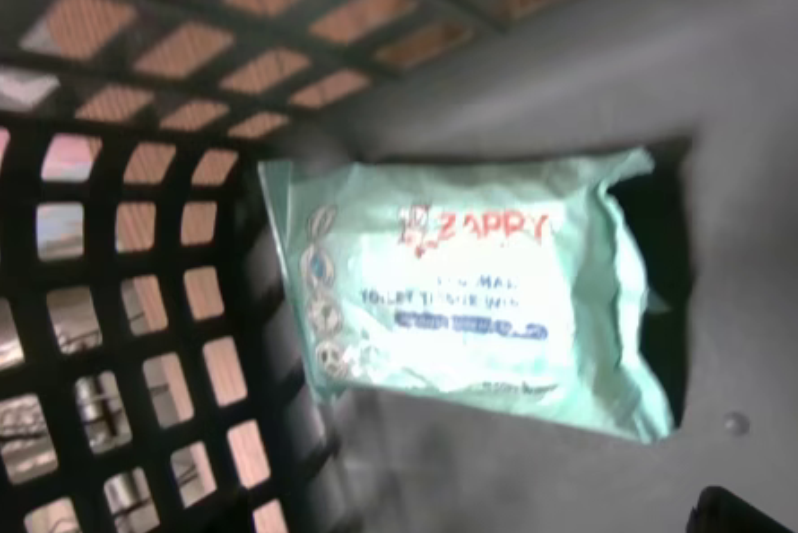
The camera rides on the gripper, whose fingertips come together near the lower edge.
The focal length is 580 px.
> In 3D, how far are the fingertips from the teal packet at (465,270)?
about 80mm
